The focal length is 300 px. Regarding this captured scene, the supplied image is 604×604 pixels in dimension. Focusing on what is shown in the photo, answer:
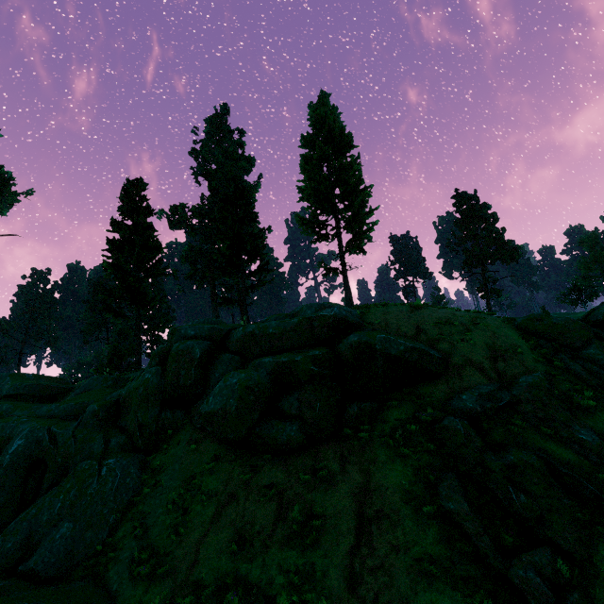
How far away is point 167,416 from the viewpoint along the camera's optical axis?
1213cm

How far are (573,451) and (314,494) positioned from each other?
6502mm

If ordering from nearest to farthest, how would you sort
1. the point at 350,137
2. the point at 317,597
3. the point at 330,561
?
1. the point at 317,597
2. the point at 330,561
3. the point at 350,137

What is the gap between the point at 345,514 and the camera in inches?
285

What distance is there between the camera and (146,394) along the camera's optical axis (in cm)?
1257

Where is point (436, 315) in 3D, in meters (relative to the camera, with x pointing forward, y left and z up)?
(12.57, -5.60, -0.57)

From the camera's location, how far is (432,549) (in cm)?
627

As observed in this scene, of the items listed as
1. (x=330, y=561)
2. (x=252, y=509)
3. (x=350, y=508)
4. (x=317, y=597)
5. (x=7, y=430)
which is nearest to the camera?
(x=317, y=597)

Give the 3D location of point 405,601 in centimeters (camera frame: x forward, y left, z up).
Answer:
(571, -195, -566)

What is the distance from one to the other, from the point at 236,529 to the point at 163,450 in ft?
15.7

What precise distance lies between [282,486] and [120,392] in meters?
11.4

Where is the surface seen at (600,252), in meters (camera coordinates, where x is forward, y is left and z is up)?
(47.72, -47.20, 7.83)

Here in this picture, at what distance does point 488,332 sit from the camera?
1140 cm

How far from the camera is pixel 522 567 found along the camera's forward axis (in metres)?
5.42

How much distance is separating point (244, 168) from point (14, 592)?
4444cm

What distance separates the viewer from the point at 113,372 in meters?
31.9

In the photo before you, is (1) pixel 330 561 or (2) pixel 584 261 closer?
(1) pixel 330 561

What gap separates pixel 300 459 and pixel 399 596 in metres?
3.63

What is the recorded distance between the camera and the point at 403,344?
9.12m

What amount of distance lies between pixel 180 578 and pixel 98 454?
6.70 metres

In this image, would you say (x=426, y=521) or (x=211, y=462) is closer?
(x=426, y=521)

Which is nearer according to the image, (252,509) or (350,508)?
(350,508)

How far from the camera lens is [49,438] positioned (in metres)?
12.9
